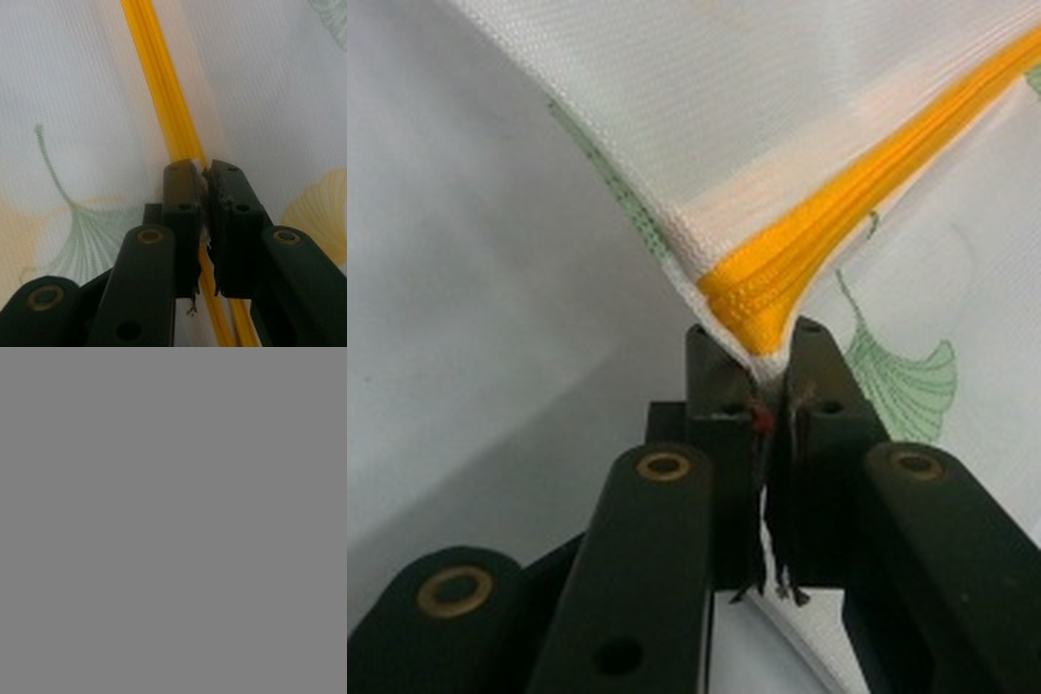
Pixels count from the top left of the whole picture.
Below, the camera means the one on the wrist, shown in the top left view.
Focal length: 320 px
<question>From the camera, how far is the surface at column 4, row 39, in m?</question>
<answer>0.116 m</answer>
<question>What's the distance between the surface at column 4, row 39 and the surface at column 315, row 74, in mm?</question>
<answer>121 mm</answer>
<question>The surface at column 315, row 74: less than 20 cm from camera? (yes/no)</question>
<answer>Yes</answer>
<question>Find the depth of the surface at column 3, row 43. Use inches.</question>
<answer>4.5 in</answer>
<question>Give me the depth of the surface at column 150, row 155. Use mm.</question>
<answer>99 mm</answer>
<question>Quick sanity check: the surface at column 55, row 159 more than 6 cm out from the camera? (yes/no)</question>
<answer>Yes</answer>
